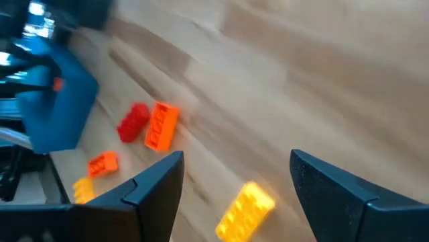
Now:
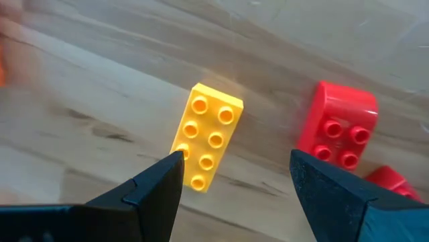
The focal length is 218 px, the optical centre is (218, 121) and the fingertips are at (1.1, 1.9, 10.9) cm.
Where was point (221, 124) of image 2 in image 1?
[253, 214]
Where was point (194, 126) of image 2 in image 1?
[239, 208]
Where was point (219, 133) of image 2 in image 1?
[251, 219]
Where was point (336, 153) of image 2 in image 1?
out of view
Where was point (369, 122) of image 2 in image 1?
out of view
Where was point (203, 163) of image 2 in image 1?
[237, 234]
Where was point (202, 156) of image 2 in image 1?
[238, 229]
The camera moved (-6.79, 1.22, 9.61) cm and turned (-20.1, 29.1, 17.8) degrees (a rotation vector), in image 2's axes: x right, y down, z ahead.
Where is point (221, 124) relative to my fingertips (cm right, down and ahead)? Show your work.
In image 1: (253, 214)
Lens distortion: small
Corrected for the turn = (253, 214) rotated by (20.1, -29.1, -17.8) degrees = (156, 136)
Disparity in x = 156 - 221 = -65 px
Pixels from centre = 156 - 218 = -62 px
Depth = (focal length * move right - pixels from centre * move ahead) / disparity = (218 * (-6.79) - (-62) * 9.61) / (-65) = (-1480.22 - (-595.82)) / (-65) = -884.4 / (-65) = 13.6 cm
Right of the camera = (x - centre x) * depth / focal length = (221 - 218) * 13.6 / 218 = 0.2 cm
Down from the camera = (y - centre y) * depth / focal length = (124 - 121) * 13.6 / 218 = 0.2 cm
From the fingertips = (right, down, depth) - fingertips = (0.2, 0.2, 13.6) - (1.1, 1.9, 10.9) = (-0.9, -1.7, 2.7) cm
Between the fingers? no
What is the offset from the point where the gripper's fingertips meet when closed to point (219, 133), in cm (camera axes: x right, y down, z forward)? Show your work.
In image 1: (251, 219)
Lens distortion: small
Corrected for the turn = (251, 219) rotated by (20.1, -29.1, -17.8) degrees = (155, 141)
Disparity in x = 155 - 219 = -64 px
Pixels from centre = 155 - 218 = -63 px
Depth = (focal length * move right - pixels from centre * move ahead) / disparity = (218 * (-6.79) - (-63) * 9.61) / (-64) = (-1480.22 - (-605.43)) / (-64) = -874.79 / (-64) = 13.7 cm
Right of the camera = (x - centre x) * depth / focal length = (219 - 218) * 13.7 / 218 = 0.1 cm
Down from the camera = (y - centre y) * depth / focal length = (133 - 121) * 13.7 / 218 = 0.8 cm
From the fingertips = (right, down, depth) - fingertips = (0.1, 0.8, 13.7) - (1.1, 1.9, 10.9) = (-1.0, -1.1, 2.8) cm
Between the fingers? no
